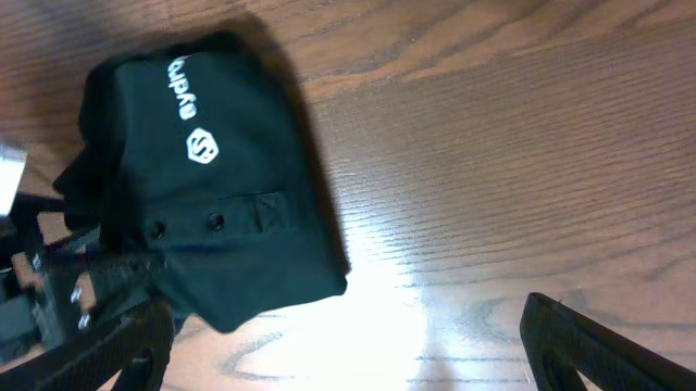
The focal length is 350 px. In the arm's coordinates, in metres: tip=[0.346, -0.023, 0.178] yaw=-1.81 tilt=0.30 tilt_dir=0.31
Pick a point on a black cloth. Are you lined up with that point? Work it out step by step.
Black cloth: at (223, 211)
Where the gripper would land: (384, 197)
Offset right in the image ≈ -0.109 m
Offset up in the image ≈ -0.005 m
Image right, in the arm's axes = (cos(yaw), sin(yaw)) = (cos(-1.81), sin(-1.81)) = (-0.237, -0.972)
Image up, in the arm's axes = (-sin(yaw), cos(yaw)) = (0.972, -0.237)
Move = offset right × image right + offset up × image up = -0.109 × (-0.237, -0.972) + (-0.005) × (0.972, -0.237) = (0.021, 0.107) m
Target = tip + move = (0.346, -0.023) + (0.021, 0.107) = (0.367, 0.084) m
Distance to move = √(0.021² + 0.107²) = 0.109 m
Lined up (within 0.02 m)? 0.109 ≥ 0.02, so no
